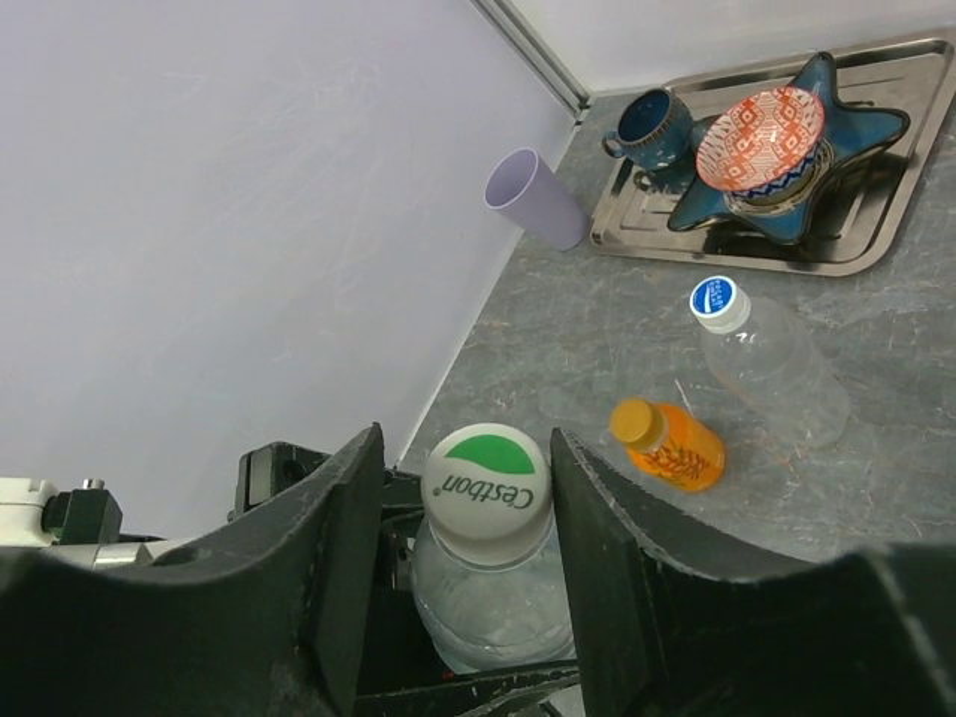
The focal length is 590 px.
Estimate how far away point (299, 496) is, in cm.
9.9
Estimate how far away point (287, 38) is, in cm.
68.7
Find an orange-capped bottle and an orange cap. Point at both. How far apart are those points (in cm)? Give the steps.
Orange-capped bottle: at (672, 447), depth ≈ 47.2 cm
Orange cap: at (638, 424), depth ≈ 46.3 cm
Difference across the image ≈ 3.6 cm
Depth difference = 47.2 - 46.3 = 0.9 cm
Straight-line distance = √(difference across the image² + depth difference²) = √(3.6² + 0.9²) = 3.7 cm
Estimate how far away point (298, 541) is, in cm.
8.0
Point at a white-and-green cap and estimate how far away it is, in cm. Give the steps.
Pixel: (486, 478)
Opposite edges: (481, 425), (492, 565)
Size in the image = √((492 - 481)² + (565 - 425)²) = 140 px
Actual size ≈ 3.5 cm
Depth = focal length · actual size / size in the image = 590 · 3.5 / 140 = 14.8 cm
